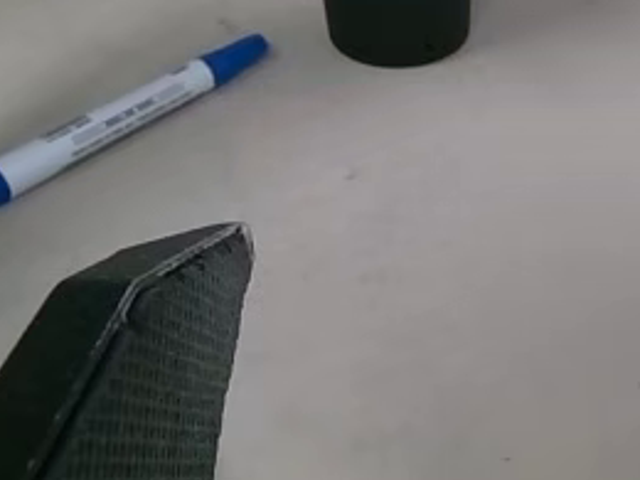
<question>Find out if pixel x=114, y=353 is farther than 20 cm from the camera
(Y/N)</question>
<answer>N</answer>
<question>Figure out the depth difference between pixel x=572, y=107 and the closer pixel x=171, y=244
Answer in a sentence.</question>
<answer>I'd say 26.8 cm.</answer>
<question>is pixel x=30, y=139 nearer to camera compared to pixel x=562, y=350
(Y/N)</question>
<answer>N</answer>
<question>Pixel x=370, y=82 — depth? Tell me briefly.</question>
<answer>About 38.9 cm.</answer>
